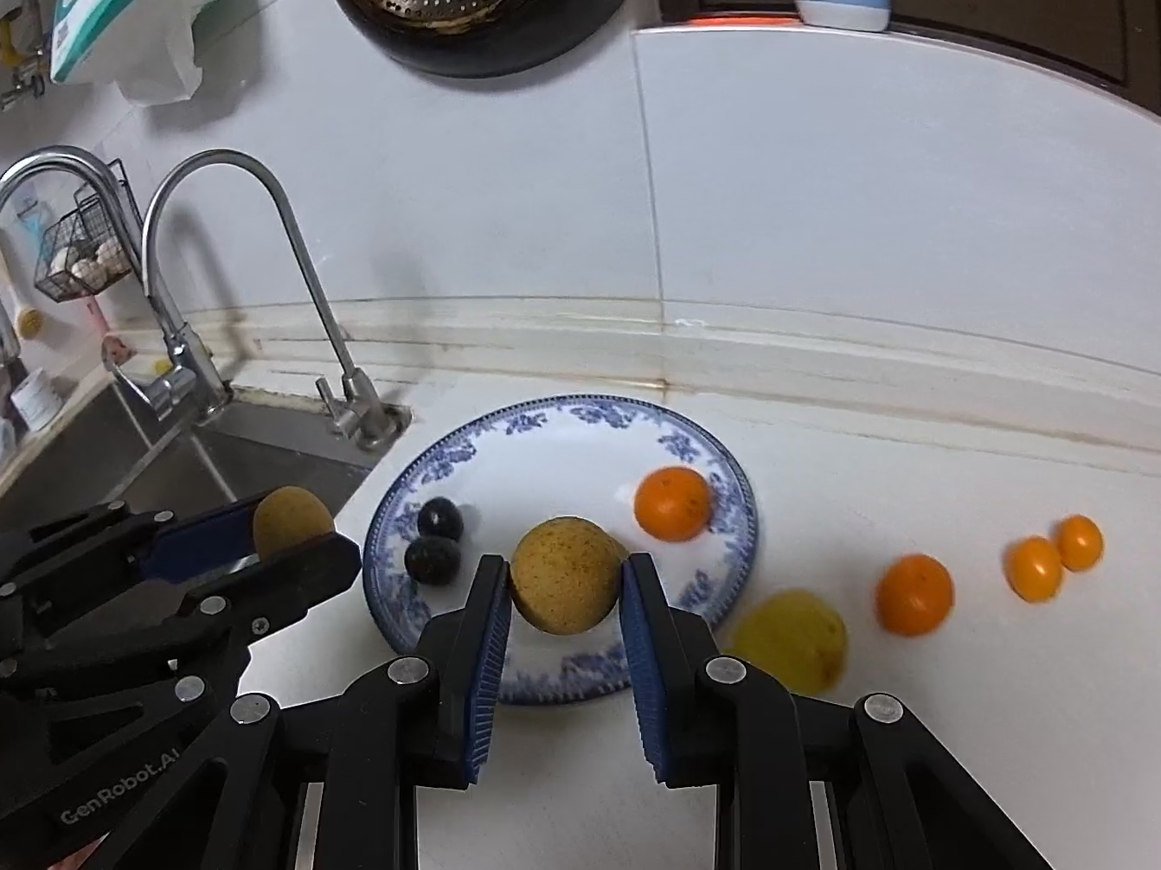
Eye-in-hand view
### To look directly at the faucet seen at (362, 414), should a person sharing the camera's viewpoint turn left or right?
left

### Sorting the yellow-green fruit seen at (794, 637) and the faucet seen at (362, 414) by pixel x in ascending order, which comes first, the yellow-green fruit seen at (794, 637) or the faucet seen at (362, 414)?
the faucet

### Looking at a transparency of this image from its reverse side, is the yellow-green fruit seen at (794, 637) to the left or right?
left

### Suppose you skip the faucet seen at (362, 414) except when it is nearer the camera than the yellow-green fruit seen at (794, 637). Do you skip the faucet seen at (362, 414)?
yes

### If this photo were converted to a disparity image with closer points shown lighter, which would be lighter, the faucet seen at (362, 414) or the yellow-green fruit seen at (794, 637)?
the yellow-green fruit

